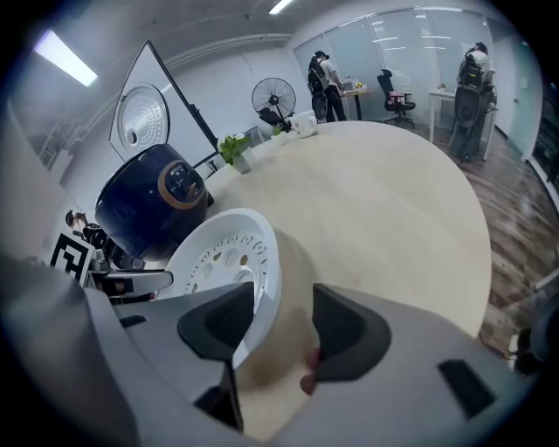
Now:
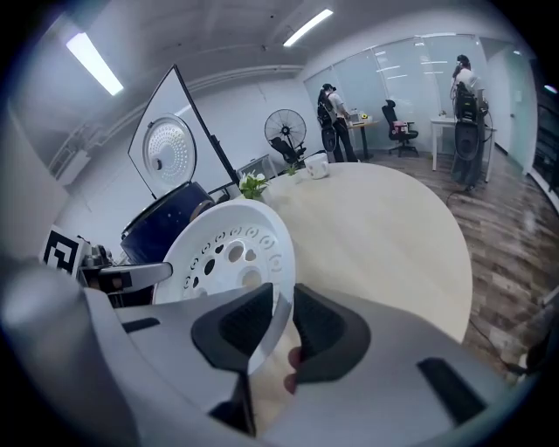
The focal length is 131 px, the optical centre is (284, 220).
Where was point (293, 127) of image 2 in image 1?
[283, 96]
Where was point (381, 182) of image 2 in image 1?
[374, 134]
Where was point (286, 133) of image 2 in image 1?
[275, 102]
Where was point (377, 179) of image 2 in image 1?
[370, 132]
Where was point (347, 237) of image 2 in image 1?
[335, 184]
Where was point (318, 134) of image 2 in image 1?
[308, 101]
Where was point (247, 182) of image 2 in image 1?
[225, 141]
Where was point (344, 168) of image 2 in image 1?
[337, 126]
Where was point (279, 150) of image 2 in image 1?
[269, 121]
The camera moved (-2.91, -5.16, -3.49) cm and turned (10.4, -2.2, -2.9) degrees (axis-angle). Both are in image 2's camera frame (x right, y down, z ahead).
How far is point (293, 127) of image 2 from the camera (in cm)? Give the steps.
Match in image 1: (283, 96)
Lens distortion: too large to triangulate
Depth by eye ≈ 217.0 cm
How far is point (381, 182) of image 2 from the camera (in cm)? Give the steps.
Match in image 1: (374, 134)
Lens distortion: too large to triangulate
Depth by eye ≈ 34.6 cm
